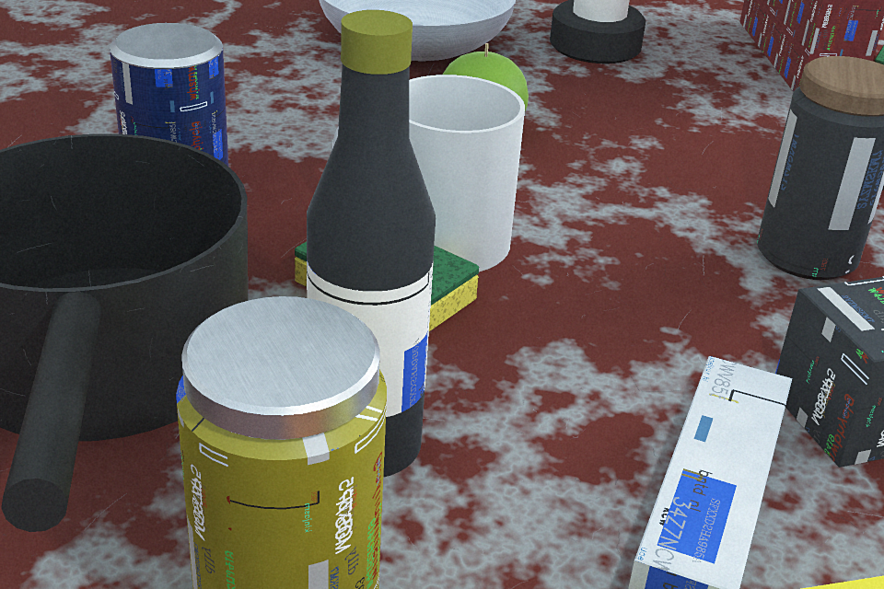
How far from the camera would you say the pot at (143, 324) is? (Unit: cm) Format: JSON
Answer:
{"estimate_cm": 56.7}
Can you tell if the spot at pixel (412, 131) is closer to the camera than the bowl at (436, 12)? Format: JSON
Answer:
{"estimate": true}
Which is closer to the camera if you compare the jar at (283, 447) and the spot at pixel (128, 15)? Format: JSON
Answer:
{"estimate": "jar at (283, 447)"}
